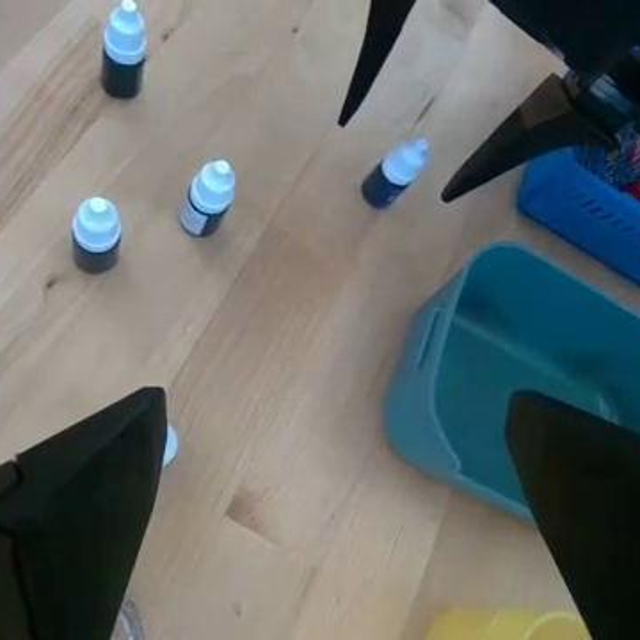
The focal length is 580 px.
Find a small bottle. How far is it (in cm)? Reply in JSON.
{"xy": [395, 171], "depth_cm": 28.3}
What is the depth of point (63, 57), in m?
0.274
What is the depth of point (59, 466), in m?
0.073
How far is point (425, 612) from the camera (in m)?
0.255
